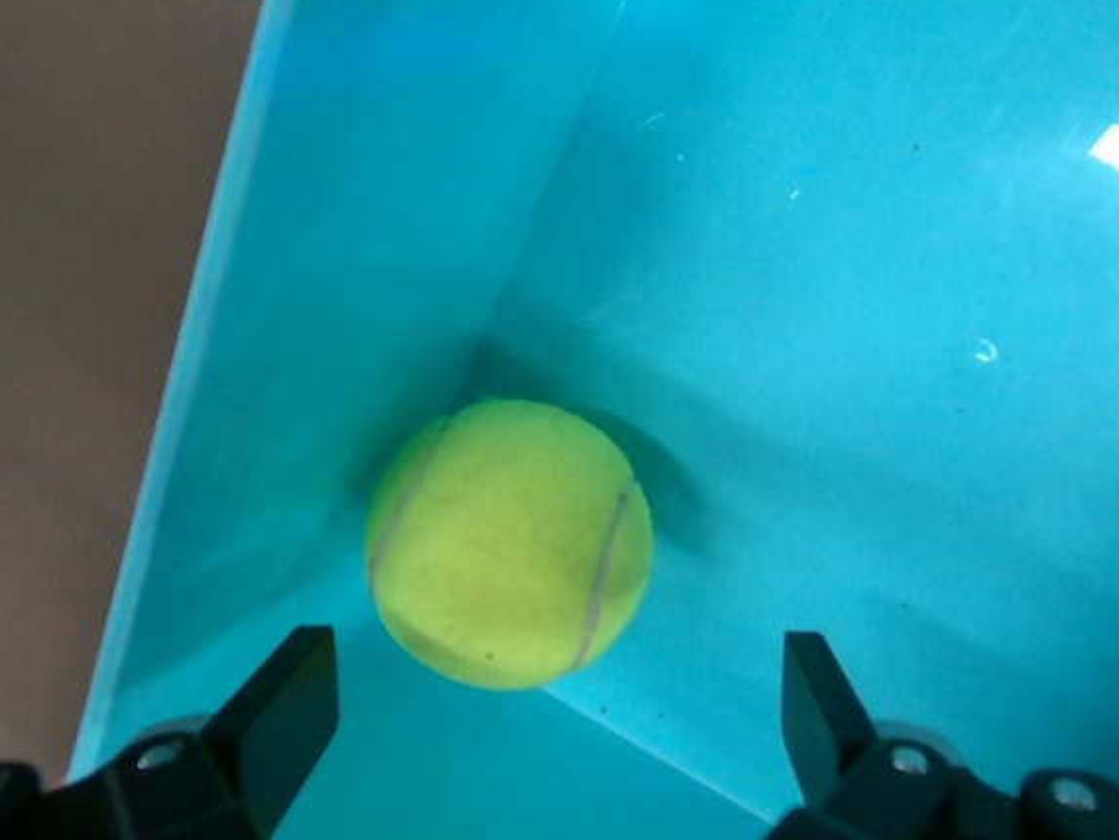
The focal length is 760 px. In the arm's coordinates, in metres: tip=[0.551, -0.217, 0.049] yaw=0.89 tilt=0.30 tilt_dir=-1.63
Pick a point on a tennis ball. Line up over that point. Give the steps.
Tennis ball: pixel (508, 520)
Going straight down, the gripper lands at: (566, 646)
Error right in the picture ≈ -0.011 m
Error up in the picture ≈ 0.028 m
Picture right, in the arm's axes = (cos(yaw), sin(yaw)) = (cos(0.89), sin(0.89)) = (0.629, 0.777)
Picture up, in the arm's axes = (-sin(yaw), cos(yaw)) = (-0.777, 0.629)
Move = error right * picture right + error up * picture up = -0.011 * (0.629, 0.777) + 0.028 * (-0.777, 0.629) = (-0.029, 0.009) m
New position = tip + move = (0.551, -0.217) + (-0.029, 0.009) = (0.522, -0.208) m
Length of the move = sqrt((-0.029)^2 + 0.009^2) = 0.030 m
Lined up before moving (within 0.02 m)? 0.030 >= 0.02, so no
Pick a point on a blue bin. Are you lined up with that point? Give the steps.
Blue bin: pixel (840, 199)
Going straight down, the gripper lands at: (566, 646)
Error right in the picture ≈ 0.054 m
Error up in the picture ≈ 0.091 m
Picture right, in the arm's axes = (cos(yaw), sin(yaw)) = (cos(0.89), sin(0.89)) = (0.629, 0.777)
Picture up, in the arm's axes = (-sin(yaw), cos(yaw)) = (-0.777, 0.629)
Move = error right * picture right + error up * picture up = 0.054 * (0.629, 0.777) + 0.091 * (-0.777, 0.629) = (-0.037, 0.099) m
New position = tip + move = (0.551, -0.217) + (-0.037, 0.099) = (0.514, -0.118) m
Length of the move = sqrt((-0.037)^2 + 0.099^2) = 0.106 m
Lined up (within 0.02 m)? 0.106 >= 0.02, so no
